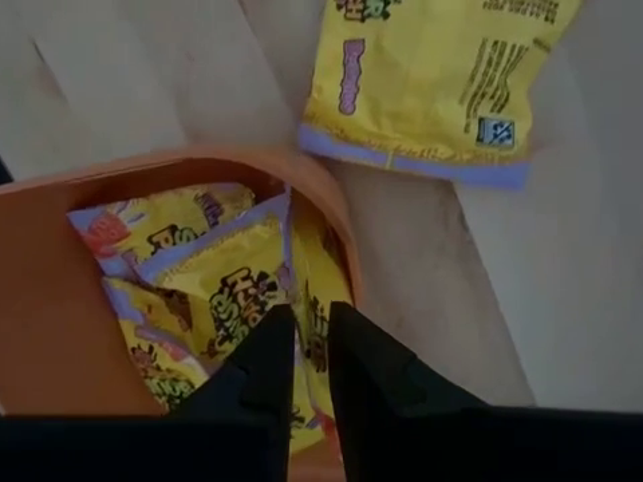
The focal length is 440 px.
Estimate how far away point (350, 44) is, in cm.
14.5
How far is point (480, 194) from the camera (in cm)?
16.3
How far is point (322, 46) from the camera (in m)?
0.15
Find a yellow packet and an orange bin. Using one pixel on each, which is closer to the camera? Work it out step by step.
Yellow packet: pixel (432, 62), depth ≈ 13.8 cm
Orange bin: pixel (18, 269), depth ≈ 17.3 cm
Depths: 13.8 < 17.3
Closer: yellow packet
